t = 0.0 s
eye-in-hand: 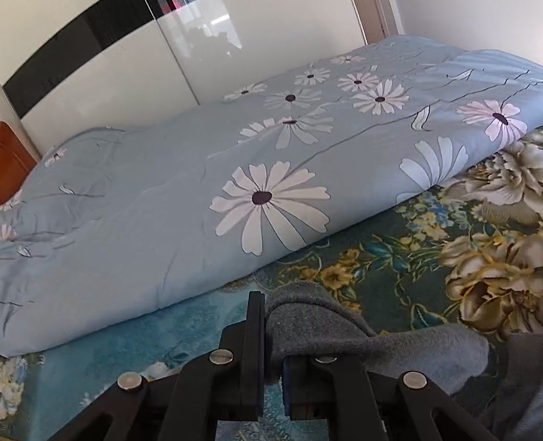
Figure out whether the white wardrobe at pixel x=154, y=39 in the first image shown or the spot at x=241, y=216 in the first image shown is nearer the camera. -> The spot at x=241, y=216 in the first image shown.
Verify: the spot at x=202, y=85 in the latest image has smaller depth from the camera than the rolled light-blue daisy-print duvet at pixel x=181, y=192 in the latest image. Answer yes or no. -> No.
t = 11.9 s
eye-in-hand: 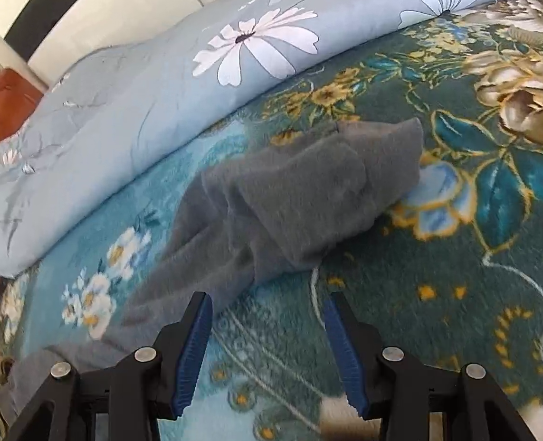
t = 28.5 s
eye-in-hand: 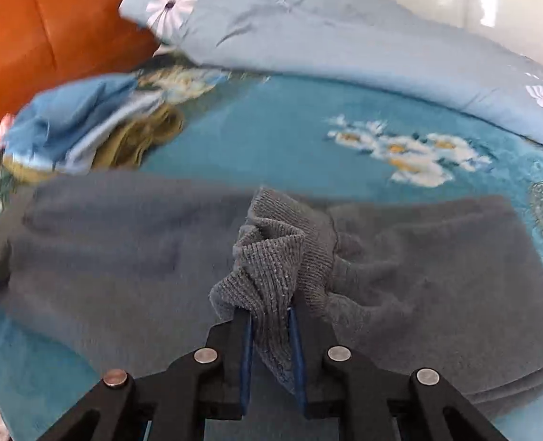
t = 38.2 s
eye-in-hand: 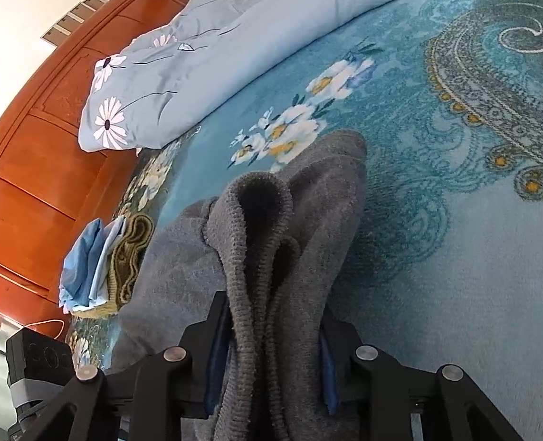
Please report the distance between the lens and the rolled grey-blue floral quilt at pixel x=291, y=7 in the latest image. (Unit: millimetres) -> 388 mm.
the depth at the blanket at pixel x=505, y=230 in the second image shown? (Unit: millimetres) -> 128 mm.
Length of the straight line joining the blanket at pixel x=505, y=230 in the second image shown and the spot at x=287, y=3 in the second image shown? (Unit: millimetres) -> 462 mm.
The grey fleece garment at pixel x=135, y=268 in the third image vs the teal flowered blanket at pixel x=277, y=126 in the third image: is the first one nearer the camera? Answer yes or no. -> Yes.
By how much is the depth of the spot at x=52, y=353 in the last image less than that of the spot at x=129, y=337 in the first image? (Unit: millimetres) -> 224 mm.
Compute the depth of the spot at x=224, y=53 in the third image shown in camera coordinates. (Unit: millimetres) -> 579 mm.
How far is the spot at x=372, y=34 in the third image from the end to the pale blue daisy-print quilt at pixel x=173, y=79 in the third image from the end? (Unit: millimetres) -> 294 mm.
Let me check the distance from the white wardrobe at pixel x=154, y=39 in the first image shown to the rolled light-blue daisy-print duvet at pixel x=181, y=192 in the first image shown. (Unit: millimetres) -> 1146 mm.
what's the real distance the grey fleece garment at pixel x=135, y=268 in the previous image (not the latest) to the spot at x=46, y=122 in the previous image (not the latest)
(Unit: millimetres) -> 236 mm.
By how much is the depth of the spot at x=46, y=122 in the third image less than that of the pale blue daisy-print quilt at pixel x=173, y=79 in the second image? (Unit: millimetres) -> 141 mm.
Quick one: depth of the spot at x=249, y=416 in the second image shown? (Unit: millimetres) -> 148 mm.
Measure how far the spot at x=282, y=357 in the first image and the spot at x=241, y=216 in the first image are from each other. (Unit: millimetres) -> 381 mm.
